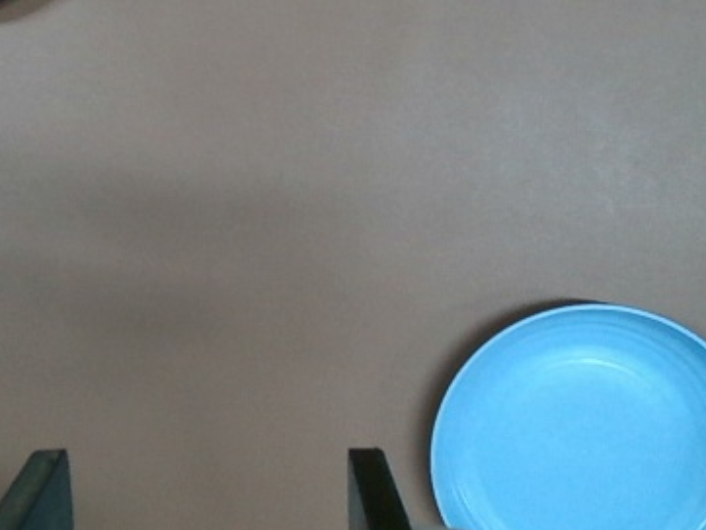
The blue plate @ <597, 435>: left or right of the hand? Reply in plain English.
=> Right for the blue plate @ <597, 435>.
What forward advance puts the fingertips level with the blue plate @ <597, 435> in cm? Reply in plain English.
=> 29.5 centimeters forward.
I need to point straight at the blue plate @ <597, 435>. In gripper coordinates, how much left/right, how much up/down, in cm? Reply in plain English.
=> The gripper should go 22.8 centimeters right and 12.2 centimeters down.
